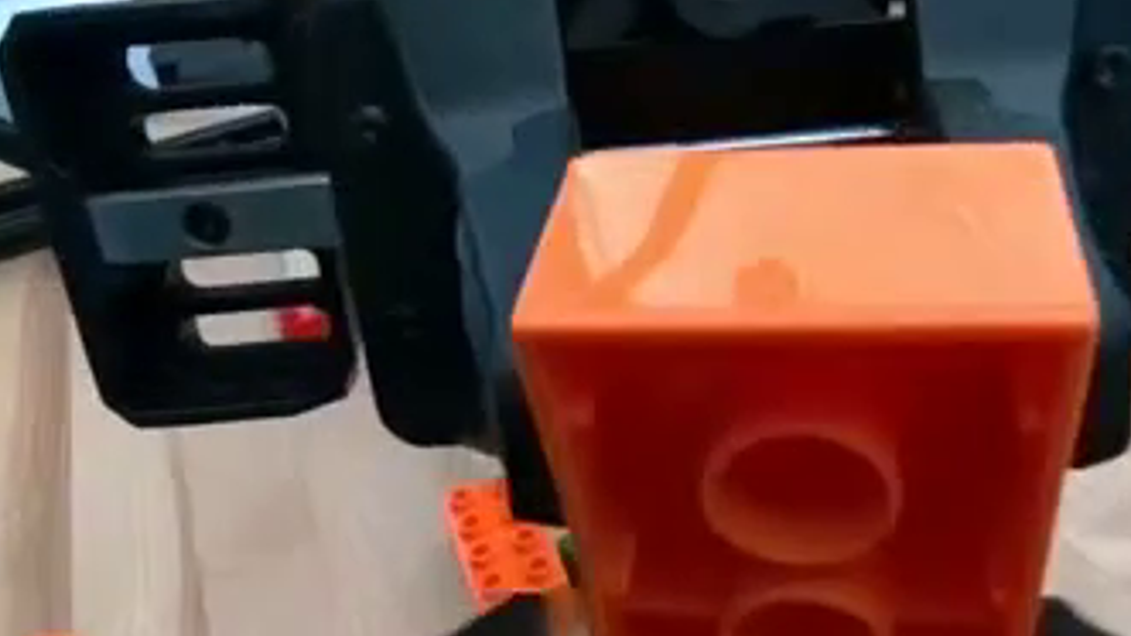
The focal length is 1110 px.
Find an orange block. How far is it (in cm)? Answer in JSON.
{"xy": [808, 316], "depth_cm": 6.4}
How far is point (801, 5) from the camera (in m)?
0.143
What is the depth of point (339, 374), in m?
0.167
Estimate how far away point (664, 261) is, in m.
0.068
